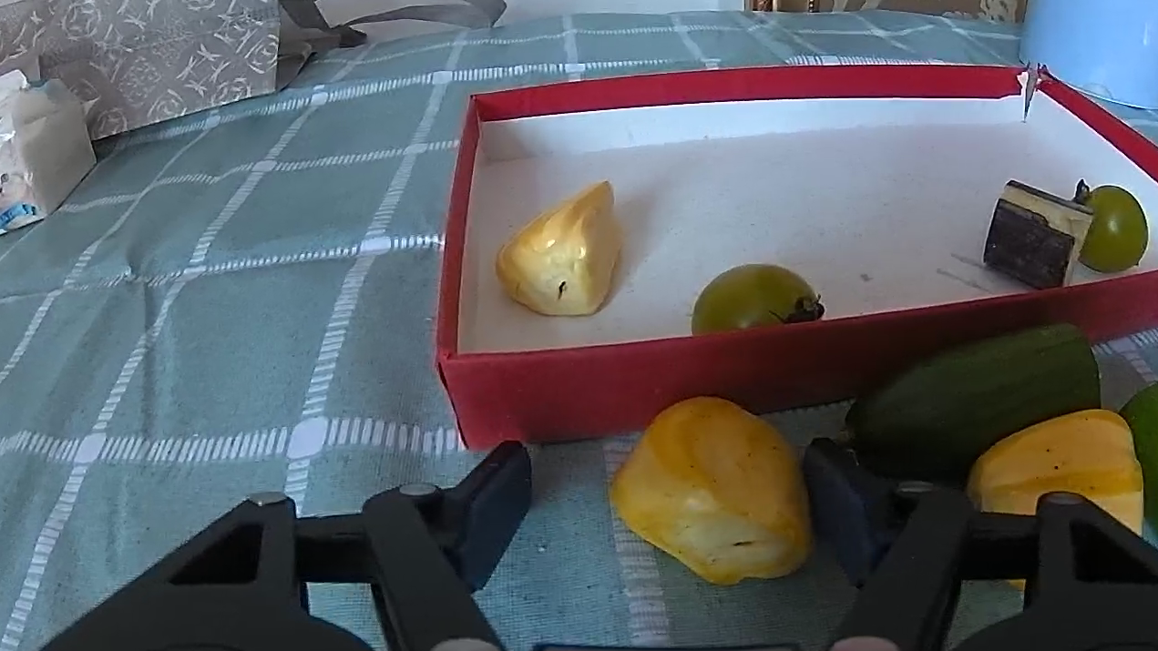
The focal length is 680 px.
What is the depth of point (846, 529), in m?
0.109
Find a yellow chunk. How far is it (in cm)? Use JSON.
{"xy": [712, 485], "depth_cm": 13.5}
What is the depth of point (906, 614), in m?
0.066
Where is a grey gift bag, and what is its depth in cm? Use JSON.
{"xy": [165, 37], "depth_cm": 37.9}
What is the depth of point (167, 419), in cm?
17.7
